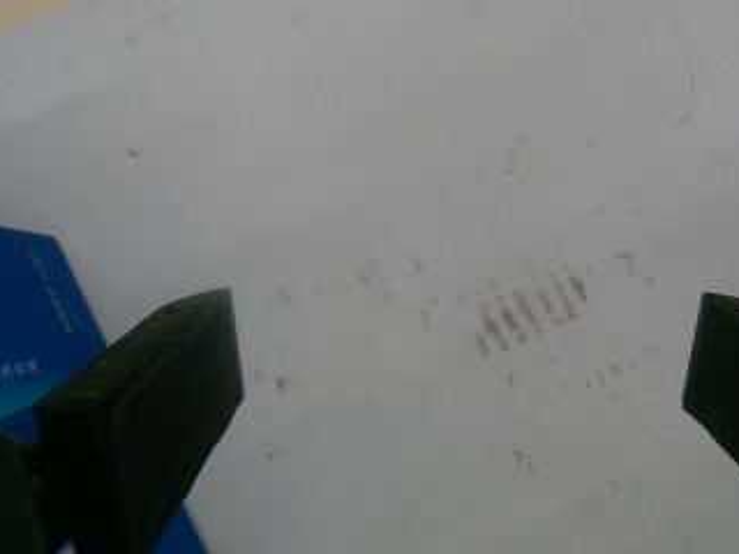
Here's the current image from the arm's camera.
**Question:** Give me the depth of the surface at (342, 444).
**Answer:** roughly 29.2 centimetres

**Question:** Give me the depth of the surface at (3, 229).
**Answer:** roughly 26.0 centimetres

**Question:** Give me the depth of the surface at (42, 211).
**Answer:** roughly 30.0 centimetres

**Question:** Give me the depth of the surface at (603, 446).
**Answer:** roughly 28.5 centimetres

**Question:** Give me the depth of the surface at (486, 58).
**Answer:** roughly 29.0 centimetres

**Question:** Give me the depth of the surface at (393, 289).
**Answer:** roughly 29.1 centimetres

